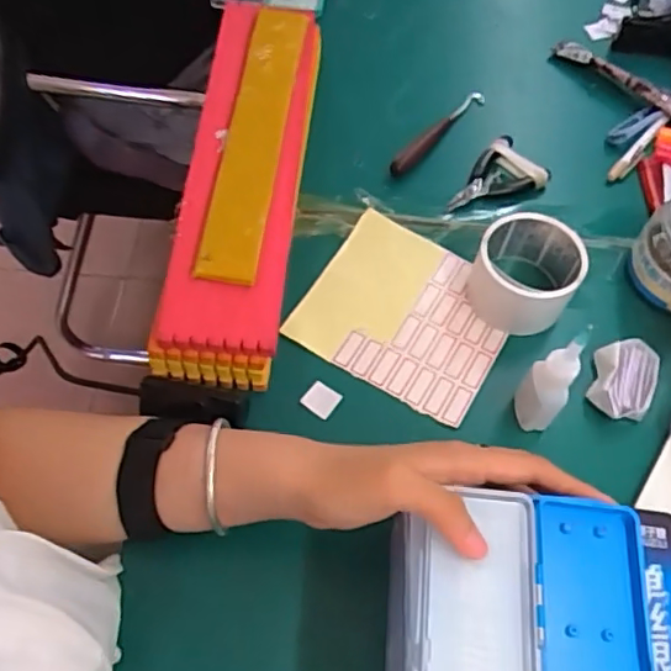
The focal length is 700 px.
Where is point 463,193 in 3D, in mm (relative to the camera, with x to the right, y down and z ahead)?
(107, -119, 589)

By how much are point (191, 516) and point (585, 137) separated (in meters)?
0.487

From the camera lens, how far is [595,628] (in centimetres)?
33.3

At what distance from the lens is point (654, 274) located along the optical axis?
20.59 inches

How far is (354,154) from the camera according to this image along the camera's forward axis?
2.026 feet

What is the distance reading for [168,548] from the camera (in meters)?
0.460

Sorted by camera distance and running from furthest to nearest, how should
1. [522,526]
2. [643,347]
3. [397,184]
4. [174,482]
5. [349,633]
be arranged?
1. [397,184]
2. [643,347]
3. [349,633]
4. [174,482]
5. [522,526]

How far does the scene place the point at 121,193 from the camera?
3.173ft

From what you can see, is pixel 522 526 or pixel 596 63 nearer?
pixel 522 526

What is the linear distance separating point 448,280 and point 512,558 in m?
0.256

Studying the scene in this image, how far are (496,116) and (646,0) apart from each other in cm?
26.0

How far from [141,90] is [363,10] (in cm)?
27.0

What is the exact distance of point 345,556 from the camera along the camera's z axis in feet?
1.460

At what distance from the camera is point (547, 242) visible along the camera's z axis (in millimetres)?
532

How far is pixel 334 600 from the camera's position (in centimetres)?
44.8

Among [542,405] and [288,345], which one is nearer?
[542,405]

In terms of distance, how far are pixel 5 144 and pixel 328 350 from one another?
57.4 cm

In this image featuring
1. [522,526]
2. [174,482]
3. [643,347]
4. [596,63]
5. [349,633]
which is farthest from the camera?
[596,63]

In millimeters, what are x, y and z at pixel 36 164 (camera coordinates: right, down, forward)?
(-377, -215, 899)

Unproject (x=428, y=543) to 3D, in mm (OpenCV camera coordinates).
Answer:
(46, 102, 342)

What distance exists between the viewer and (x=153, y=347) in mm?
466

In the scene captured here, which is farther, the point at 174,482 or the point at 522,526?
the point at 174,482

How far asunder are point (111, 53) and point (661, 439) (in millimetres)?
710
